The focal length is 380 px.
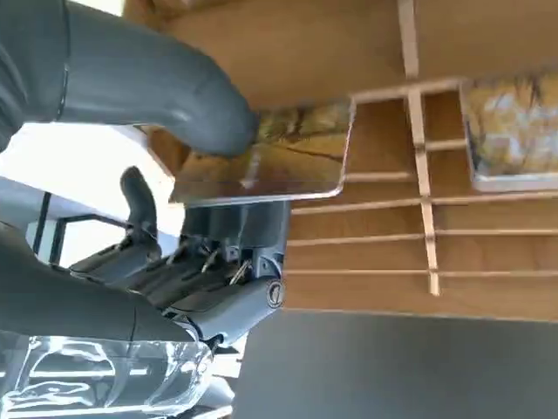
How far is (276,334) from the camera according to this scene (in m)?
0.338

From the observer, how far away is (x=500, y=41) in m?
0.109

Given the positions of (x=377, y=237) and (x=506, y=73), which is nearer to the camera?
(x=506, y=73)

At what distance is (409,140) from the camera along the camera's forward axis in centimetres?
14.6

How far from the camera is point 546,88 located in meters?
0.099

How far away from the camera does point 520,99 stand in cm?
10.0

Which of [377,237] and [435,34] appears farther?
[377,237]

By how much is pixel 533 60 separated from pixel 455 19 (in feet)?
0.081

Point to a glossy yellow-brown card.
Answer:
[267, 162]

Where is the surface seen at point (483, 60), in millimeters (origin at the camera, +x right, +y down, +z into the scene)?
(57, -42, 110)

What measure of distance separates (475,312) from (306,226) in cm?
9.8

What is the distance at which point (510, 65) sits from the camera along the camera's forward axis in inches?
4.20

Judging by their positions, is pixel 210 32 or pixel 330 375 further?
pixel 330 375

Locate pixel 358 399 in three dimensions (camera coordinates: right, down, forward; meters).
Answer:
(0.060, 0.144, 0.289)

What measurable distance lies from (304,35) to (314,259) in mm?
119

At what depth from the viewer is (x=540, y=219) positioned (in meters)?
0.155

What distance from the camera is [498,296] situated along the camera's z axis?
200mm
